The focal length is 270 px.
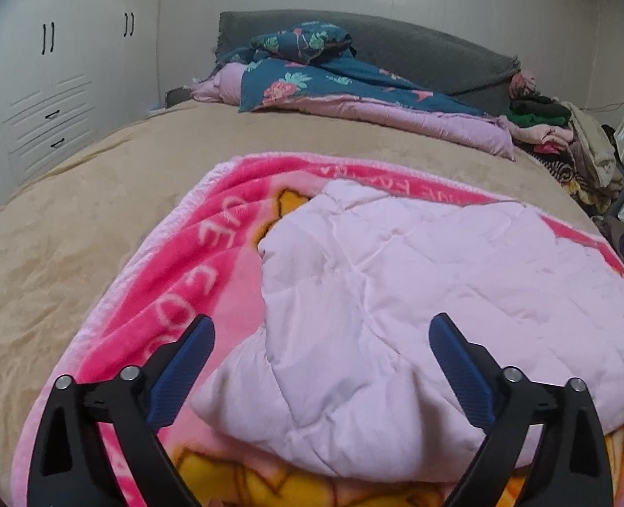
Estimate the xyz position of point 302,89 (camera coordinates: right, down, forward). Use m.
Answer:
(-0.040, -0.627, 0.897)

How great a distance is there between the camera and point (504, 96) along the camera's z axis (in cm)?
124.4

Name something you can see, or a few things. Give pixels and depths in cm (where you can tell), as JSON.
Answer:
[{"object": "pink fleece blanket", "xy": [176, 272], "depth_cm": 26.9}, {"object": "headboard", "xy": [409, 48], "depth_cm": 126.4}, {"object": "pale pink quilted garment", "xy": [409, 316]}, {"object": "bed", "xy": [79, 210]}]

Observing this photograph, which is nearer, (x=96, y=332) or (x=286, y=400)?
(x=286, y=400)

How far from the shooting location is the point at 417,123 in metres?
0.885

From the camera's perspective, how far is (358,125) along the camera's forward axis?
880 mm

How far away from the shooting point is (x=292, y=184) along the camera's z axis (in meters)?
0.417

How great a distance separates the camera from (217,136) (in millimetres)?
699

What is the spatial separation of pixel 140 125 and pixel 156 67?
1.605m

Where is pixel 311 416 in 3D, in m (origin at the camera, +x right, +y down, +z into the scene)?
(-0.001, 0.081, 0.116)

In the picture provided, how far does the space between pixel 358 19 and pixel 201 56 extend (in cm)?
124.9

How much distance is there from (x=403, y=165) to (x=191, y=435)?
671 mm

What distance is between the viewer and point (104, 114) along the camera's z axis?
1359 millimetres

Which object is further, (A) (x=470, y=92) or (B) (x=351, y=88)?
(A) (x=470, y=92)

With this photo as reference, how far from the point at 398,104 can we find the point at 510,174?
1.666 ft

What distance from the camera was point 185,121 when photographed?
842mm

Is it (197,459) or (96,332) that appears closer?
(197,459)

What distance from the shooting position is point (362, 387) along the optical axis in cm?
12.5
